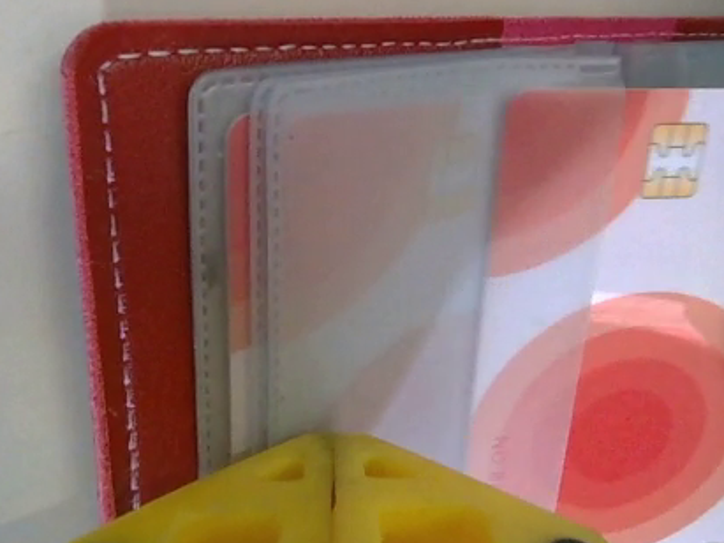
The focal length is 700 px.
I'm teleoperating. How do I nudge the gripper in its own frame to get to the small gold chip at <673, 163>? right: 49mm, up: 35mm and forward: 24mm
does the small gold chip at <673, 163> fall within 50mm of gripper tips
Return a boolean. false
